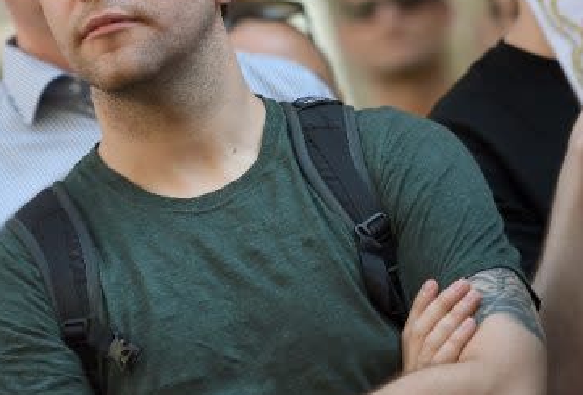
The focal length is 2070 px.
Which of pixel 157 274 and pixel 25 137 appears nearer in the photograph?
pixel 157 274

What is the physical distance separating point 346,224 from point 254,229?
0.17 m

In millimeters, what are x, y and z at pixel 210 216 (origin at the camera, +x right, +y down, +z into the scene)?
(-146, 35, 3744)

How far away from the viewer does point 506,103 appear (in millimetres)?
4317

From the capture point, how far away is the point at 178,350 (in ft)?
11.8

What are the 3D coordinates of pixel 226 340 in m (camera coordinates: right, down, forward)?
(-0.11, 0.25, 3.61)

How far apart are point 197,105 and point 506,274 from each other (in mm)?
673

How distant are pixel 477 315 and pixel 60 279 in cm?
74

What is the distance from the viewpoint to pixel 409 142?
3813 mm

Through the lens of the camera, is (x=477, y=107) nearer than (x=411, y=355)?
No

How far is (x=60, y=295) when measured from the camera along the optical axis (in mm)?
3655

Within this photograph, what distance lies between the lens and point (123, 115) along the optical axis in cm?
390

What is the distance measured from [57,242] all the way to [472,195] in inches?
29.8

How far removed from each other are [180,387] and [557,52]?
912mm

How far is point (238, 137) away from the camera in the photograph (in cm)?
390

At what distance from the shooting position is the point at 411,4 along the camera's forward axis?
6.90 meters

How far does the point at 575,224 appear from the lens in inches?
154

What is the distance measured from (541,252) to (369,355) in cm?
64

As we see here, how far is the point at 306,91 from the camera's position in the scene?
185 inches

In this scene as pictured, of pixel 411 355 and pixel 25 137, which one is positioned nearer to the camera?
pixel 411 355

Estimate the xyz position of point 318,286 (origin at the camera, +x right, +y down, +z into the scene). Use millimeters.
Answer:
(48, 156, 3644)
